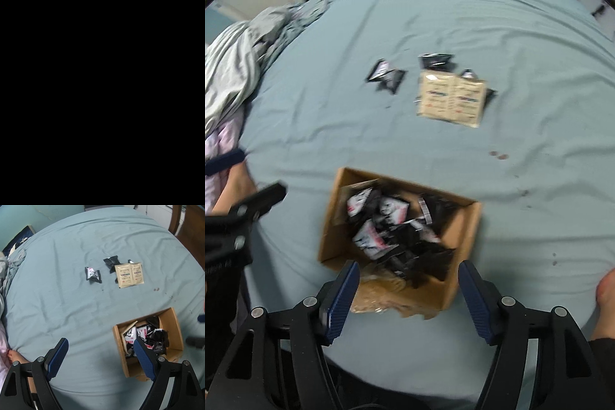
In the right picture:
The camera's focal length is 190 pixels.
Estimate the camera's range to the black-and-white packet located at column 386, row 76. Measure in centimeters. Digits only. 27.0
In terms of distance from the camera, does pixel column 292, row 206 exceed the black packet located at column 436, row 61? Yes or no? Yes
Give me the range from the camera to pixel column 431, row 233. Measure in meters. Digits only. 0.225
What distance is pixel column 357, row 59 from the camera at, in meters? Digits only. 0.335
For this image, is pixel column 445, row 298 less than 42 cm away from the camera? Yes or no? Yes
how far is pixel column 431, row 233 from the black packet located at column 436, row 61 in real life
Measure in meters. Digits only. 0.257
